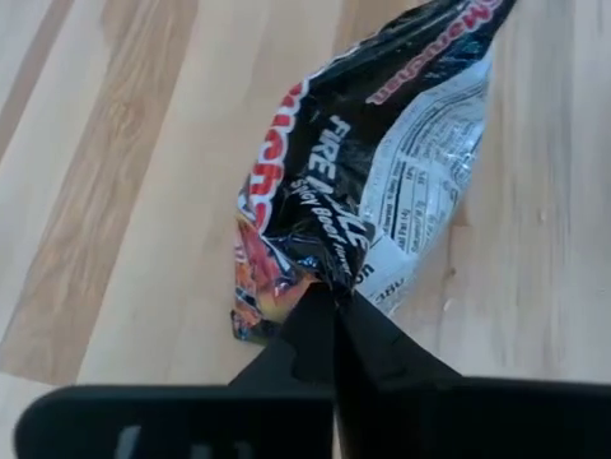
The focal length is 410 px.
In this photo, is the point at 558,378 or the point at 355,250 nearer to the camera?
the point at 355,250

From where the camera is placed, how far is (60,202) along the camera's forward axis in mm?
221

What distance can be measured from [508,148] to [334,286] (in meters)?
0.166

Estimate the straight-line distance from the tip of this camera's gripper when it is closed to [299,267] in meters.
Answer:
0.013

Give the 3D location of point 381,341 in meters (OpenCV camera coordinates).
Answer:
(0.013, 0.020, 0.073)

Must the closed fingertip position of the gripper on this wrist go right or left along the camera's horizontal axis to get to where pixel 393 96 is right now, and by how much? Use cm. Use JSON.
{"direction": "right", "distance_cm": 2.0}

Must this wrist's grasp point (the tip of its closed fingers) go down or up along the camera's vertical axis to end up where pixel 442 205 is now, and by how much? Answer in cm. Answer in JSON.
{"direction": "up", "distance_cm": 2.6}

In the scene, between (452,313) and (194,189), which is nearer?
(452,313)

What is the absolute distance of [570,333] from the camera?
189 mm

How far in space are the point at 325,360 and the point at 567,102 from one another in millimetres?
229

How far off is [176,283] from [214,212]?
4.2 centimetres

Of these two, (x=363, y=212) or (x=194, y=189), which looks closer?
(x=363, y=212)

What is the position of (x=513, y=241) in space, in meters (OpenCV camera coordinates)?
(0.100, 0.006, 0.204)

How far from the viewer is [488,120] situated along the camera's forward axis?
0.225m

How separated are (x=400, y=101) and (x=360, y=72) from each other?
0.014 metres

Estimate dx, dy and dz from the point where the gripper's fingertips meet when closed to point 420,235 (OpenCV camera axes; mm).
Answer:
(28, -18, 10)

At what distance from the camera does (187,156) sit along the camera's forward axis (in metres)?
0.227

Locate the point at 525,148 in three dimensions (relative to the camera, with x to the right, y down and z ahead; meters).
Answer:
(0.114, -0.042, 0.220)

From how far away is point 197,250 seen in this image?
0.209 metres

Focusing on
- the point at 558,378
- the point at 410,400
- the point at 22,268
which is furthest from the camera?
the point at 22,268

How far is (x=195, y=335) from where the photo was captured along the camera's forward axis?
0.195m

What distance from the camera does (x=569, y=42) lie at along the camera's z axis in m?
0.239

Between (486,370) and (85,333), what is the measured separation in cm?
19.1

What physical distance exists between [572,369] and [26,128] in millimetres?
315

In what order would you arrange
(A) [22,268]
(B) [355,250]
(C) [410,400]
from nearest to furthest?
(C) [410,400] → (B) [355,250] → (A) [22,268]

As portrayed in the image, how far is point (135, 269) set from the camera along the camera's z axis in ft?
0.679

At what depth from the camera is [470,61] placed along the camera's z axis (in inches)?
4.85
